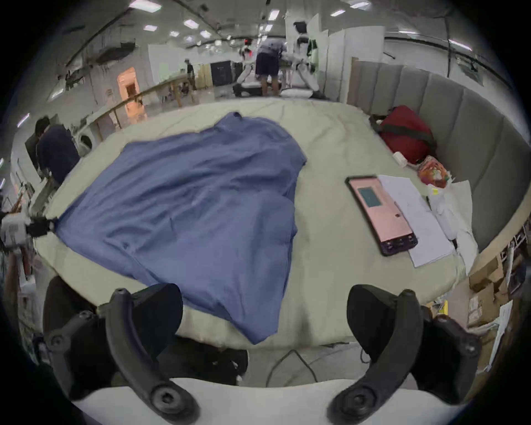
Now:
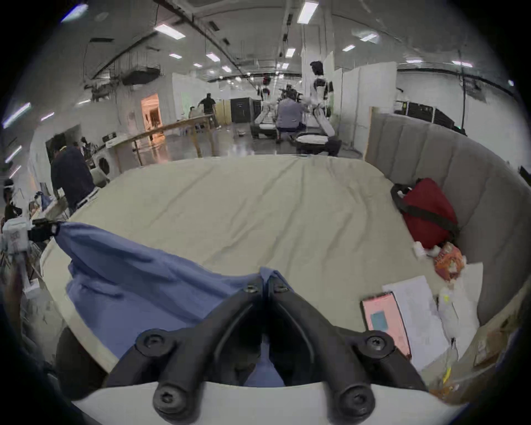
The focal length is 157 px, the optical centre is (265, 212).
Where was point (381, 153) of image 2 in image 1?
[360, 95]
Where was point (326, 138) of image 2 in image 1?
[310, 92]
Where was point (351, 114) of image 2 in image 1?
[337, 71]
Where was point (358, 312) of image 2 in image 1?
[344, 186]
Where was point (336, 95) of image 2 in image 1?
[321, 54]
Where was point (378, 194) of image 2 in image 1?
[357, 121]
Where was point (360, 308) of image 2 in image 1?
[346, 183]
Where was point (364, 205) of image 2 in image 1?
[342, 125]
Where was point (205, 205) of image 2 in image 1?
[190, 131]
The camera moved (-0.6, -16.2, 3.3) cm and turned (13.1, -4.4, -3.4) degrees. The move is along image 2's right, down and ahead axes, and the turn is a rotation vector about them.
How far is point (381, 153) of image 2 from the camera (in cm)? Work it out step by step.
Same point in image 1: (360, 95)
Lens distortion: too large to triangulate
Depth by eye ≈ 67.5 cm
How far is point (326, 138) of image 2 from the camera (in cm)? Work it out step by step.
Same point in image 1: (310, 92)
Lens distortion: too large to triangulate
Depth by eye ≈ 206.4 cm
